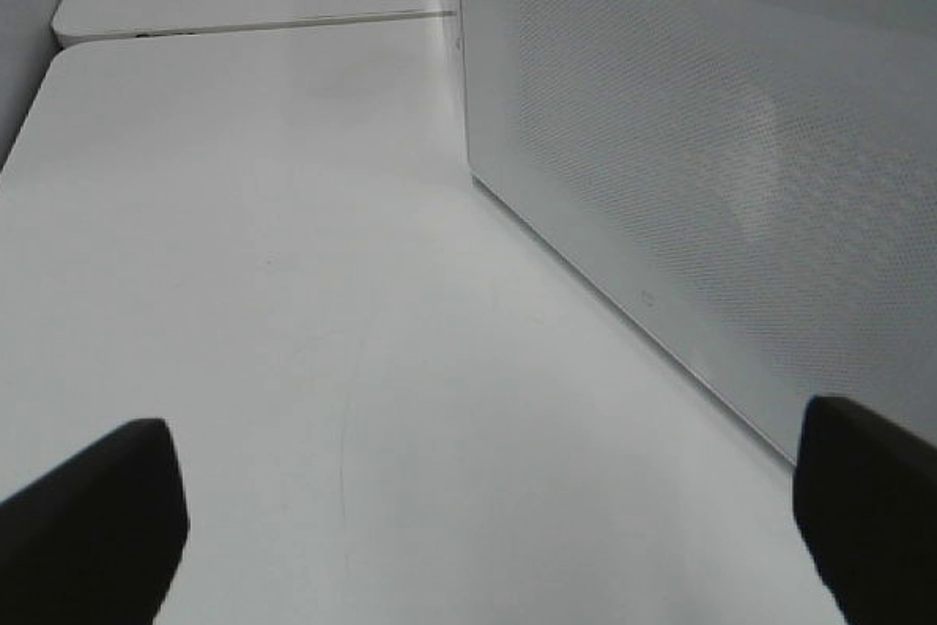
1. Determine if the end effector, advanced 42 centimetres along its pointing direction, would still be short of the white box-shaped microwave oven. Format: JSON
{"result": false}
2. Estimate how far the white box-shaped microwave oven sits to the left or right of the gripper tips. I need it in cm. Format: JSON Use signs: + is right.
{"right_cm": 10.9}
